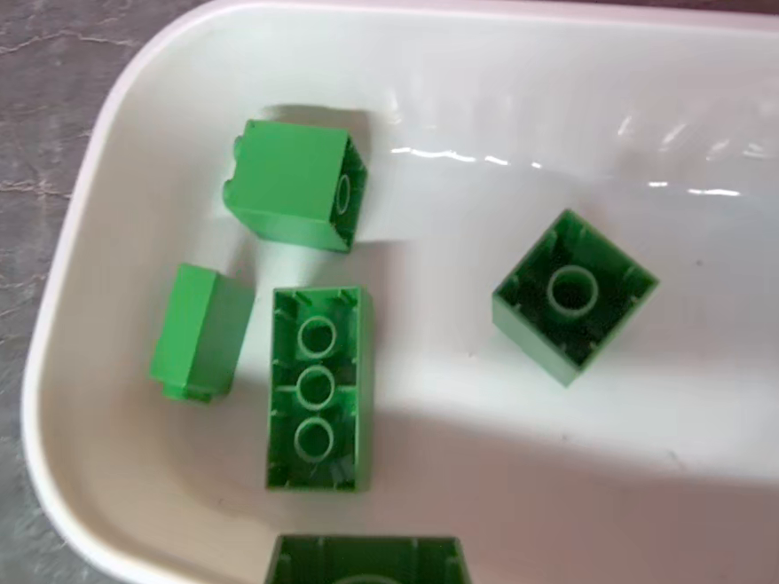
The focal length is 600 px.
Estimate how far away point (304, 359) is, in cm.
20.6
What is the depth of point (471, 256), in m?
0.215
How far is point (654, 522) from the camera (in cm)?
18.6
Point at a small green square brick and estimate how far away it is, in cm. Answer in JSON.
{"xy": [575, 287], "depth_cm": 17.0}
